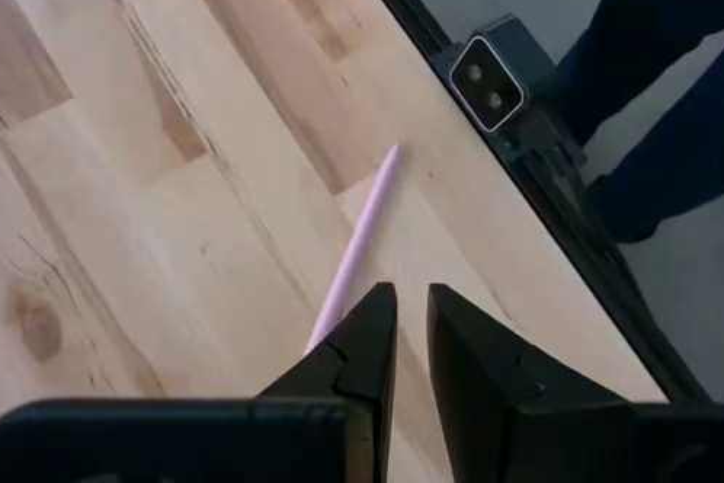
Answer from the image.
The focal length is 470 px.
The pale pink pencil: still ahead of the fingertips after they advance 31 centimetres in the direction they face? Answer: no
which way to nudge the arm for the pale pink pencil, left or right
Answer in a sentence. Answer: From the hand's current position, the pale pink pencil is to the left.
